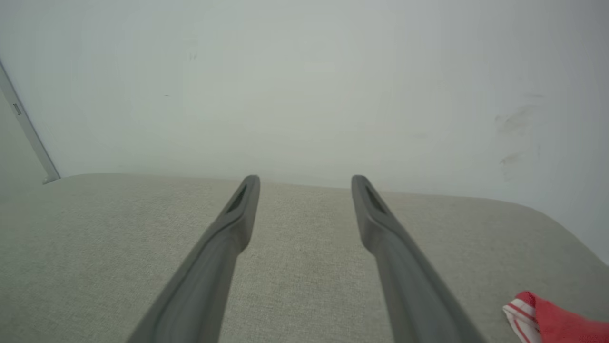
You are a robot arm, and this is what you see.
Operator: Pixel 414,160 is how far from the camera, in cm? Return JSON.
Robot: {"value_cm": 55.9}
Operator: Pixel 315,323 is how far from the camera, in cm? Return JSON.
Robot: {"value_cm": 22.3}
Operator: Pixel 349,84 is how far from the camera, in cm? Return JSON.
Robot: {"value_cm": 51.5}
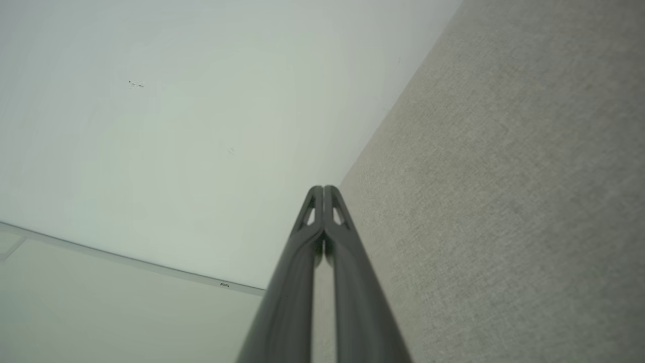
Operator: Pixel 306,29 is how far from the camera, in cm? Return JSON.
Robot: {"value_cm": 48.1}
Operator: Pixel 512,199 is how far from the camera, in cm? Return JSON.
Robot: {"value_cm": 15.6}
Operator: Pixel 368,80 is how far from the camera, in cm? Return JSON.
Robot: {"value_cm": 53.6}
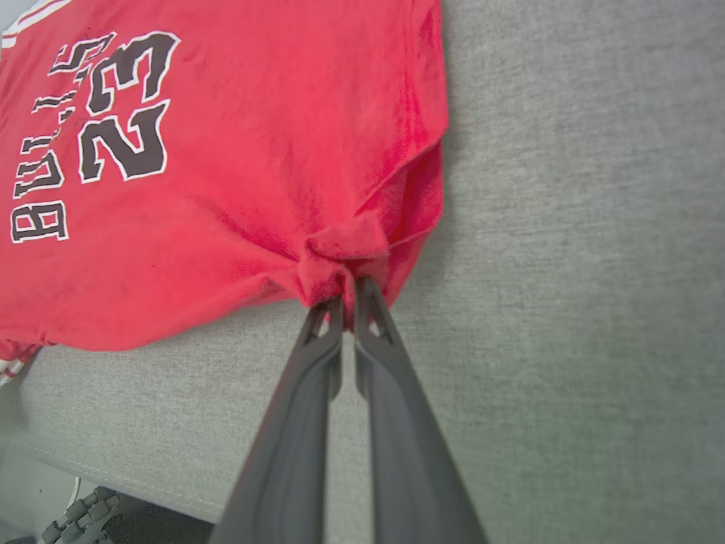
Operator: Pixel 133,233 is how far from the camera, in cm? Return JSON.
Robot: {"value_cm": 17.4}
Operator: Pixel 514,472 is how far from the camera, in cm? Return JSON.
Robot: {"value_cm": 11.2}
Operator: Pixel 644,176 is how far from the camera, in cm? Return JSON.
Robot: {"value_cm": 10.9}
